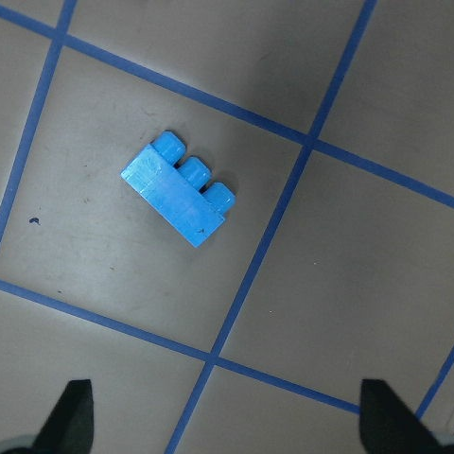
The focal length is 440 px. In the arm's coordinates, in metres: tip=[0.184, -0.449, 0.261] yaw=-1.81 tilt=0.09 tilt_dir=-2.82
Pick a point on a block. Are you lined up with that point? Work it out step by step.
Block: pixel (170, 188)
Where the gripper would land: (197, 241)
Gap right in the picture ≈ -0.023 m
Gap up in the picture ≈ 0.049 m
Picture right, in the arm's axes = (cos(yaw), sin(yaw)) = (cos(-1.81), sin(-1.81)) = (-0.237, -0.972)
Picture up, in the arm's axes = (-sin(yaw), cos(yaw)) = (0.972, -0.237)
Move = gap right · picture right + gap up · picture up = -0.023 · (-0.237, -0.972) + 0.049 · (0.972, -0.237) = (0.053, 0.011) m
Goal = tip + move = (0.184, -0.449) + (0.053, 0.011) = (0.237, -0.438) m
Distance to move = √(0.053² + 0.011²) = 0.054 m
Lined up (within 0.02 m)? 0.054 ≥ 0.02, so no
